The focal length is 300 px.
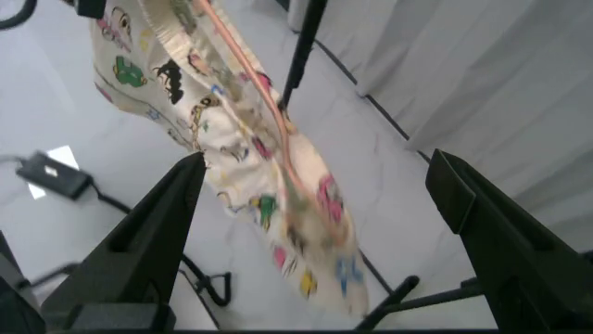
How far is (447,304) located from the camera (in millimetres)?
1140

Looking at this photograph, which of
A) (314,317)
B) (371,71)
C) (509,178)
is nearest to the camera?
(314,317)

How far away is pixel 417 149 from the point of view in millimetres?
1452

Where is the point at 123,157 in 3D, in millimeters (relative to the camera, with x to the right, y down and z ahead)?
(-647, -40, 1146)

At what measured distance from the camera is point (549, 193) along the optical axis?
41.93 inches

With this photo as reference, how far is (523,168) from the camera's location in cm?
113.4

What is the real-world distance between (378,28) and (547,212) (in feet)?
3.25

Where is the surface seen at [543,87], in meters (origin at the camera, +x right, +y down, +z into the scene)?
(0.809, -0.259, 0.964)

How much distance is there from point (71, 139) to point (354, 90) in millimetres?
1290

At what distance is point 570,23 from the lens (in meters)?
0.85

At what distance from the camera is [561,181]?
3.358ft

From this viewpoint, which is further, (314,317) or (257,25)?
(257,25)

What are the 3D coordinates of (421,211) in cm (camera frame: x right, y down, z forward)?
(56.1, 19.0, 132.2)

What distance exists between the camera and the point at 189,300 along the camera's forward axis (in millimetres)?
746

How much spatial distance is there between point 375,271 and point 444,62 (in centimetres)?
86.4

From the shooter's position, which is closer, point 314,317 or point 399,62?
point 314,317

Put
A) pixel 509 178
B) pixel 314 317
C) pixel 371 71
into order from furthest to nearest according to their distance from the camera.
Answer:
1. pixel 371 71
2. pixel 509 178
3. pixel 314 317

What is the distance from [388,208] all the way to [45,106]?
144.7 centimetres

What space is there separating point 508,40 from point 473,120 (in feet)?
1.06

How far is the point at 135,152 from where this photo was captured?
116.8 cm

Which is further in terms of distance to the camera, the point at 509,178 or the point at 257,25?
the point at 257,25

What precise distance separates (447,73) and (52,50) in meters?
1.69

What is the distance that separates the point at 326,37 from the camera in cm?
166.5
